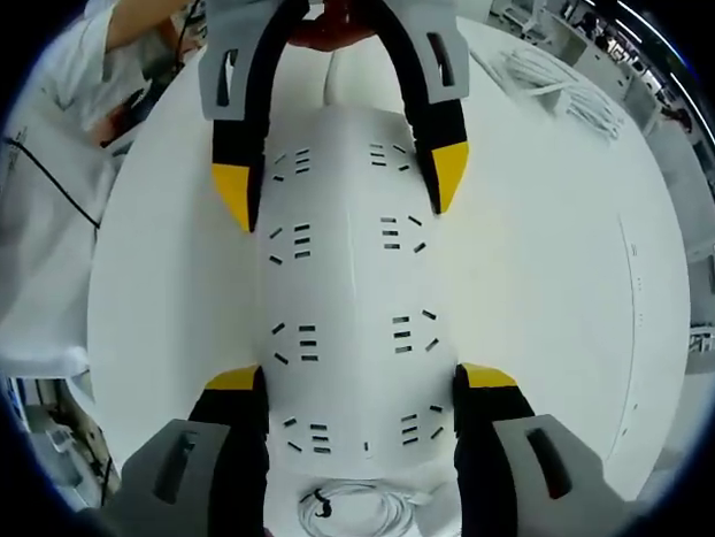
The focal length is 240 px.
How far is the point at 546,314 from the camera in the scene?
0.127 meters

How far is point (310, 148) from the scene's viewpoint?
11.8cm

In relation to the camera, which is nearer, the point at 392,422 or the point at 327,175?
the point at 392,422

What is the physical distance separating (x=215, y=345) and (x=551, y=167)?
0.973 feet

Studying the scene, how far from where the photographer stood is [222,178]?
102mm

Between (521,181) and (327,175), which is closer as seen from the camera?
(327,175)

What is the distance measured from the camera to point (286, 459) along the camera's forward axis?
0.087 metres

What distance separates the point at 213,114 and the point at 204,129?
0.120 metres

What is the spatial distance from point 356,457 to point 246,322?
0.091 meters

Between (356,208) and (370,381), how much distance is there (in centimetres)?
7.5

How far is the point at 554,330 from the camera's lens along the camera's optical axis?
12.5 centimetres

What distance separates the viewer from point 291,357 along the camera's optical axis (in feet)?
0.316

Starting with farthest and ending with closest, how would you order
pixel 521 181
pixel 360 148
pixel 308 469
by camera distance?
pixel 521 181 > pixel 360 148 > pixel 308 469

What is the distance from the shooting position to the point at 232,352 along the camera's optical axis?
0.397 ft

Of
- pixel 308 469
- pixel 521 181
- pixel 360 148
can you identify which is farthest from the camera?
pixel 521 181

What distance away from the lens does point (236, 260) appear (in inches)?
5.22

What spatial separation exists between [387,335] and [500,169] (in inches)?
5.89

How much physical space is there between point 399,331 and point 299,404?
5.4cm

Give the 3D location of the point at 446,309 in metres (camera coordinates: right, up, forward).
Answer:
(0.042, -0.019, 0.108)

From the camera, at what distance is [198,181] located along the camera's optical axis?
14.5cm

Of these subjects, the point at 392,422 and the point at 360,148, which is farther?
the point at 360,148

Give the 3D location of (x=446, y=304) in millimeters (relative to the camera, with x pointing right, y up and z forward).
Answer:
(42, -17, 109)

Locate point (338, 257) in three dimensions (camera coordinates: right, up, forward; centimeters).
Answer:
(-0.8, 0.5, 10.3)
